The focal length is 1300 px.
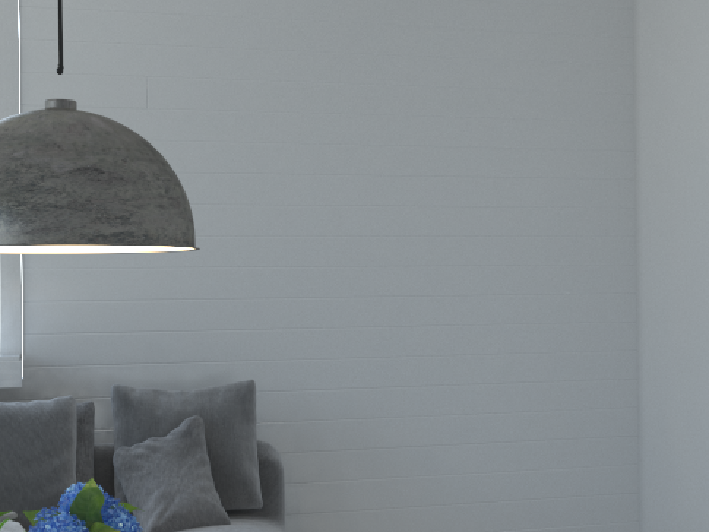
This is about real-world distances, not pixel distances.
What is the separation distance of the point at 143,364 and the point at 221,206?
82cm

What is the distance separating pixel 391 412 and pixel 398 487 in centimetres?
37

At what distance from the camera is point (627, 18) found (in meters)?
6.69

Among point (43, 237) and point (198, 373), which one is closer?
point (43, 237)

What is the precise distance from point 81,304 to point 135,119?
89cm

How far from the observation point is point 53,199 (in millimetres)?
2628

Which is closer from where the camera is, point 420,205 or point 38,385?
point 38,385

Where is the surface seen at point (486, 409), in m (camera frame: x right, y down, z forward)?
(0.66, 0.72, 6.46)

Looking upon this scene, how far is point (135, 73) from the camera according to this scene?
6.08 m

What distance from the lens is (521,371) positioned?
21.3 ft

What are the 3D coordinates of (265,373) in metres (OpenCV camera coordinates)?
(-0.42, 0.51, 6.20)

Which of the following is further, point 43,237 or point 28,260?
point 28,260

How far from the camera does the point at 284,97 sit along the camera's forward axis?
6.25m

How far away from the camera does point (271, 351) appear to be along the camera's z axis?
6.21m

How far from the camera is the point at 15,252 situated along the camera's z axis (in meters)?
3.14

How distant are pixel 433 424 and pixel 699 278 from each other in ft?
4.85

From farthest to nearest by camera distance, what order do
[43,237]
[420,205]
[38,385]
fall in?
[420,205] → [38,385] → [43,237]

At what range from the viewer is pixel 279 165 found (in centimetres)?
624

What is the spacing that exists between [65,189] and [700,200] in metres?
4.02

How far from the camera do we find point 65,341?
19.6 feet

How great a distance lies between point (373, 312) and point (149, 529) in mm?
1704

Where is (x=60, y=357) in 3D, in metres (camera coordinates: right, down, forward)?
(-1.33, 0.42, 5.98)

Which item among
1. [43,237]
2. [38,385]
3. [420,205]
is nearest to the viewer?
[43,237]
